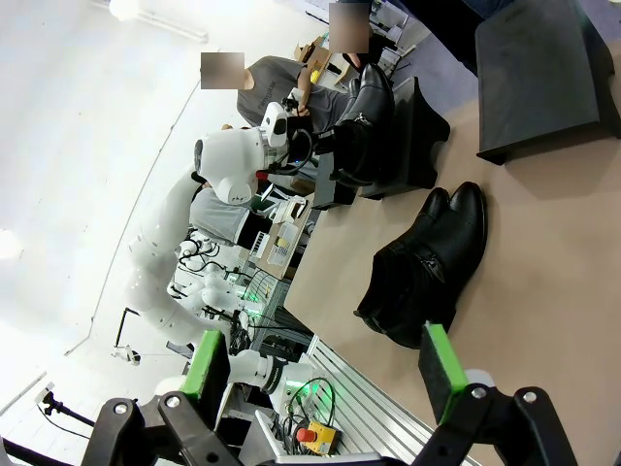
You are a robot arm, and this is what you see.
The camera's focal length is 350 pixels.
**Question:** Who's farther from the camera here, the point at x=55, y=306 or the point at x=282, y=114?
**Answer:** point at x=55, y=306

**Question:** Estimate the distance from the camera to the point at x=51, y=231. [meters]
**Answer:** 3.25

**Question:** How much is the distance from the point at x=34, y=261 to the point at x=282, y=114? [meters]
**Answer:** 4.11

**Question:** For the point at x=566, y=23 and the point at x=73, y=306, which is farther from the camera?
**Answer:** point at x=73, y=306

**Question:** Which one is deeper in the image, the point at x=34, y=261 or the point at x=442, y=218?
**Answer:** point at x=34, y=261

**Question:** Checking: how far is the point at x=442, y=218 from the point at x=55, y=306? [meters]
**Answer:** 4.36

